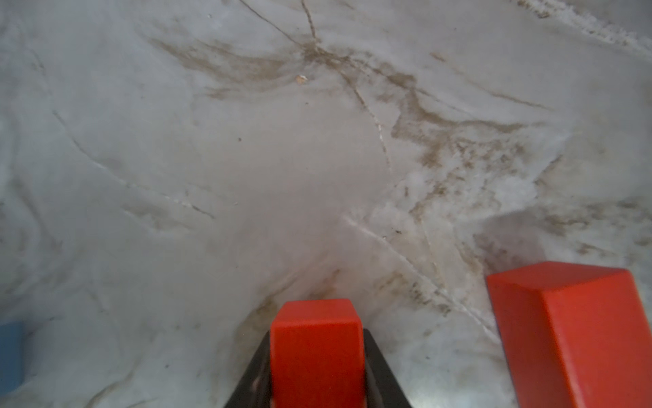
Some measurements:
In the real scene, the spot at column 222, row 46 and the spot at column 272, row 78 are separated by 3cm, point to point.
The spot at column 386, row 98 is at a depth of 11cm.
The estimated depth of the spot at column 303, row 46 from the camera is 12cm.
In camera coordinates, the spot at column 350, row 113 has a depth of 11cm.
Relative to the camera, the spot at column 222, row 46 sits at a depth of 12cm.
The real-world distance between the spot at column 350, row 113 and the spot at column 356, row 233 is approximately 6cm.
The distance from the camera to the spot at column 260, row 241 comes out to 11cm.
